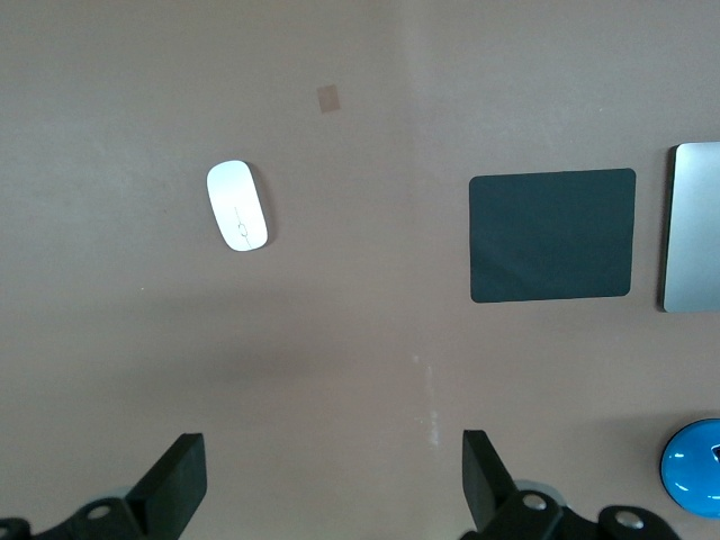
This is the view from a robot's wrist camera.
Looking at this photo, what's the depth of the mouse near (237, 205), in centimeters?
54.4 cm from the camera.
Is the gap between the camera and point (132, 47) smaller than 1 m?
Yes.
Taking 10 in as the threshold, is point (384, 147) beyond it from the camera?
Yes.
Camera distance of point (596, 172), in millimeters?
Roughly 532 mm.
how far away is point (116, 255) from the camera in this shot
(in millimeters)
Around 568 mm.
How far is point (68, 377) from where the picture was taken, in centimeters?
Its depth is about 60.4 cm.
